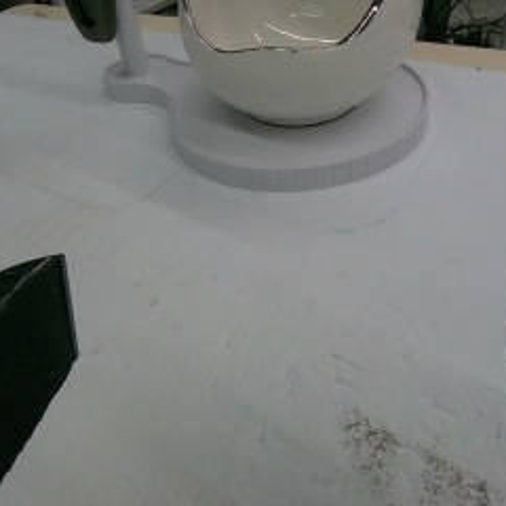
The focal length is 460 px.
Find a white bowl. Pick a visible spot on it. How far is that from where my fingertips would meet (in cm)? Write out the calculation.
Where the fingertips would meet: pixel (278, 279), depth ~ 11.2 cm
White bowl: pixel (294, 57), depth ~ 22.0 cm
Forward = object depth - fingertip depth = 22.0 - 11.2 = 10.8 cm
Right of the fingertips ~ 1.6 cm
Down from the fingertips ~ -10.0 cm
Distance = sqrt(forward**2 + right**2 + down**2) = sqrt(10.8**2 + 1.6**2 + (-10.0)**2) = 14.8 cm
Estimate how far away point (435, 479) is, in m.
0.14
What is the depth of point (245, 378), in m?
0.18
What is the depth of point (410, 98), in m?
0.28
